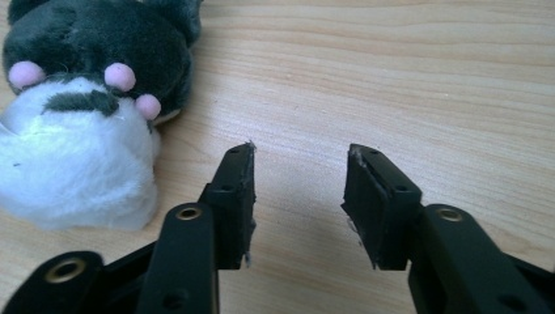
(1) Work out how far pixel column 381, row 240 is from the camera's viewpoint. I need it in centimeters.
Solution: Around 7.7 centimeters.
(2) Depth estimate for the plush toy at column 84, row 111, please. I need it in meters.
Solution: The camera is 0.091 meters from the plush toy at column 84, row 111.
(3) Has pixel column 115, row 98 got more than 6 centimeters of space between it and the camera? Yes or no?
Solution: yes
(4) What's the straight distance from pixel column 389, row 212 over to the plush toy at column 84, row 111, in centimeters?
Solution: The distance is about 9.7 centimeters.
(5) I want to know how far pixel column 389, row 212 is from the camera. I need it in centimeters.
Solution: I'd say 7.3 centimeters.
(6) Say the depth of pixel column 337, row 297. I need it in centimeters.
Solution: It's 11.1 centimeters away.
